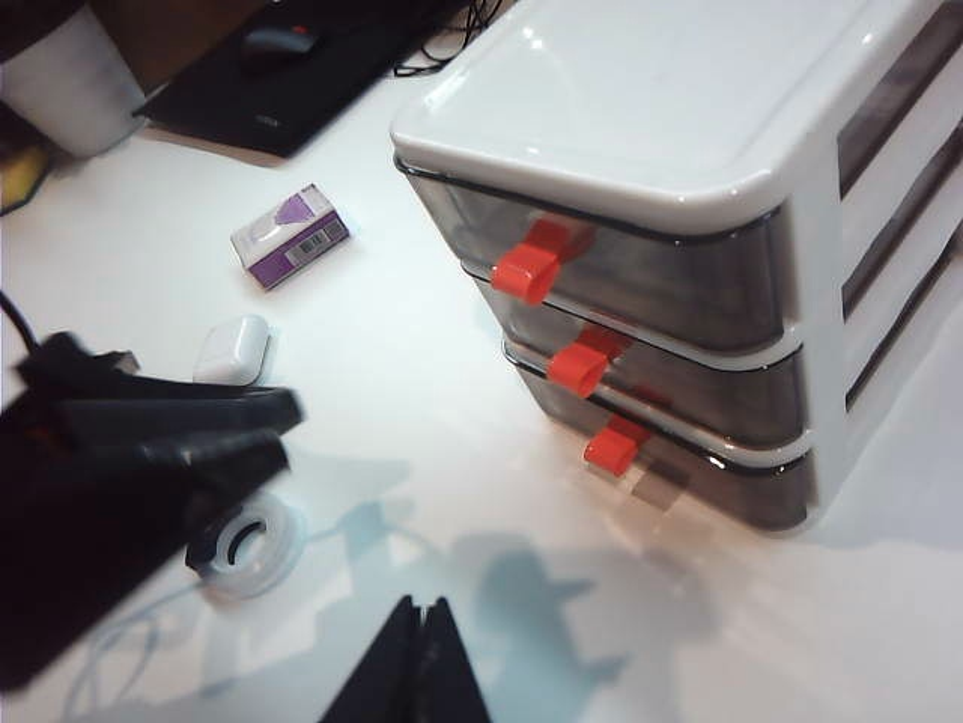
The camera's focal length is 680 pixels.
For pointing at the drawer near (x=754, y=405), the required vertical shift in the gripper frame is down.
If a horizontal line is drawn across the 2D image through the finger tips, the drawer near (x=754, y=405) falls above it.
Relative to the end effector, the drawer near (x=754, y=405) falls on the right.
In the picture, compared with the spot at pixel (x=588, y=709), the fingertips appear higher.
